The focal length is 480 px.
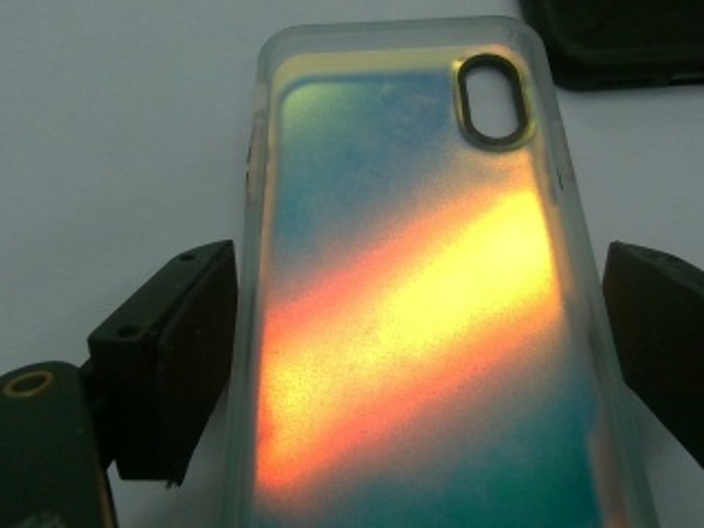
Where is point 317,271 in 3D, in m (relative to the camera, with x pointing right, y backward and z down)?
(-0.006, -0.089, 0.001)

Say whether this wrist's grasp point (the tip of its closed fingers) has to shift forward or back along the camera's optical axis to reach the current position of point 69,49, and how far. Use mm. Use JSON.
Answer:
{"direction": "forward", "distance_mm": 31}

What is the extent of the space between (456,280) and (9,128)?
0.412 feet

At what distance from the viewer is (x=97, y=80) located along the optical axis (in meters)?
0.137

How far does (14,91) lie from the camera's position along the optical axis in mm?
136

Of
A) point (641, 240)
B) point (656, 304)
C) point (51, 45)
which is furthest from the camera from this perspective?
point (51, 45)

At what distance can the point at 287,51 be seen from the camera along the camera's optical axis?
111 mm

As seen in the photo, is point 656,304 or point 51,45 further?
point 51,45

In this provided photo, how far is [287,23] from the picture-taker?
144 mm

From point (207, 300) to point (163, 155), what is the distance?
63mm

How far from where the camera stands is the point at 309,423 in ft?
0.259

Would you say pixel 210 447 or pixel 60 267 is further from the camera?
pixel 60 267

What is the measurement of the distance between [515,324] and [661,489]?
0.136 feet

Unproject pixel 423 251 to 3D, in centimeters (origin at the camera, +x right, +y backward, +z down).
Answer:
(1.3, -8.9, -0.2)

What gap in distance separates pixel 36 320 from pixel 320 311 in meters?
0.068

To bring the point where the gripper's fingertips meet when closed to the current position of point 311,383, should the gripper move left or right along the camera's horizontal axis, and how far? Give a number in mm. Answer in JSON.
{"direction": "left", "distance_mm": 21}

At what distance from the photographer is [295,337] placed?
3.33 inches

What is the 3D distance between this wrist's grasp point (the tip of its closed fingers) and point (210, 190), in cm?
5.4

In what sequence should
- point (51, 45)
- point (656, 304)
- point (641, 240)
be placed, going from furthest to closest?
point (51, 45) > point (641, 240) > point (656, 304)

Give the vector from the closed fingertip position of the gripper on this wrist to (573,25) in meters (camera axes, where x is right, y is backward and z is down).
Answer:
(0.045, -0.015, -0.066)

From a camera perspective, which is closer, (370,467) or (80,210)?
(370,467)

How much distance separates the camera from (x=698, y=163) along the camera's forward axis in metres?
0.117

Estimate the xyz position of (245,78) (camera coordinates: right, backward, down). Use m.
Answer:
(-0.030, -0.135, -0.052)

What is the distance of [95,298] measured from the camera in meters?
0.109

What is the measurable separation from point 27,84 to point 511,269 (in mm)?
141

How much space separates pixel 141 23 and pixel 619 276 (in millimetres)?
148

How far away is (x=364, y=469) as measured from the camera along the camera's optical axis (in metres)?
0.076
